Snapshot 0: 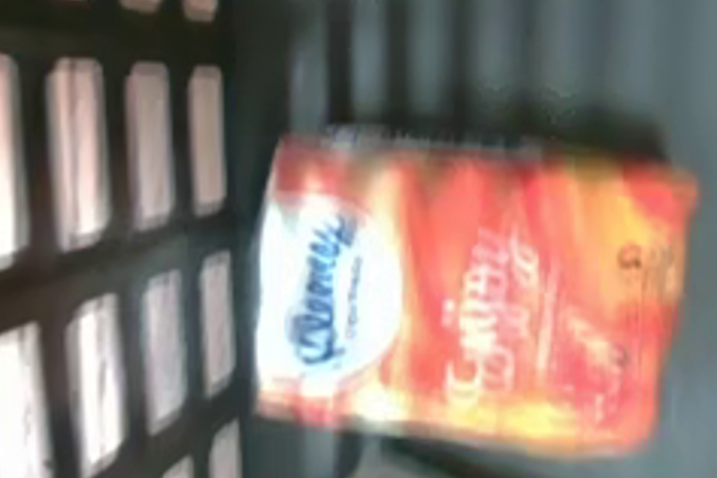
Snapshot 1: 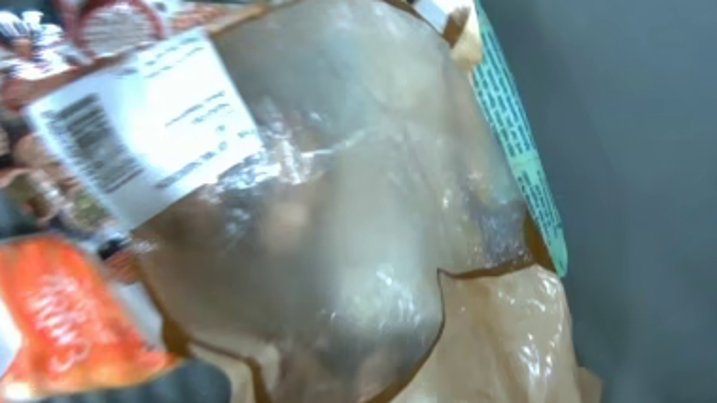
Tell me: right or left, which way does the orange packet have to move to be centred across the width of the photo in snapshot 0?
Left.

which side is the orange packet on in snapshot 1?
Left.

